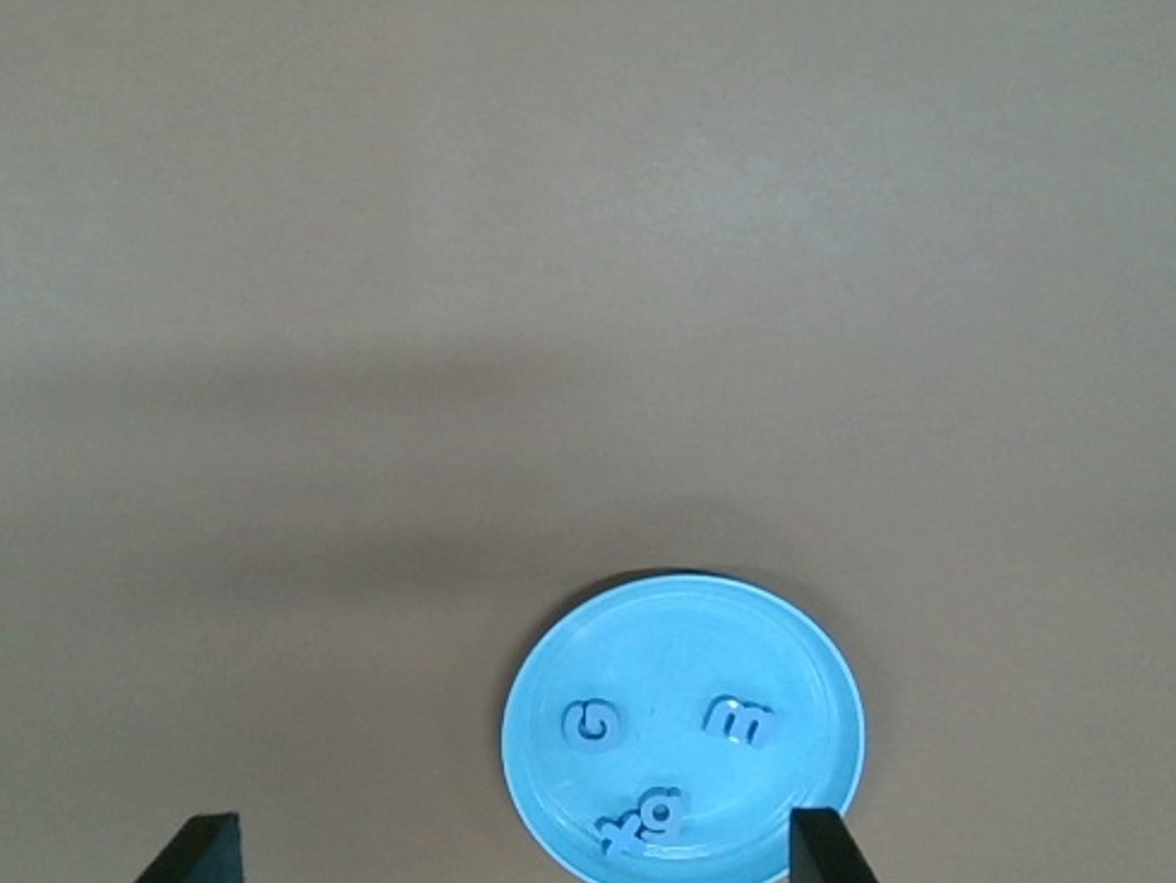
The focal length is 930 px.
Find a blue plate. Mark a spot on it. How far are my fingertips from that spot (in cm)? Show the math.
Where the fingertips would meet: pixel (515, 826), depth ≈ 16.4 cm
Blue plate: pixel (685, 711), depth ≈ 52.1 cm
Forward = object depth - fingertip depth = 52.1 - 16.4 = 35.7 cm
Right of the fingertips ≈ 7.2 cm
Down from the fingertips ≈ 6.5 cm
Total distance = √(forward² + right² + down²) = √(35.7² + 7.2² + 6.5²) = 37.0 cm
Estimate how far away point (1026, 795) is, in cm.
53.4
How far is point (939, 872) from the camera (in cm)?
54.7
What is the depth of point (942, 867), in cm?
54.6
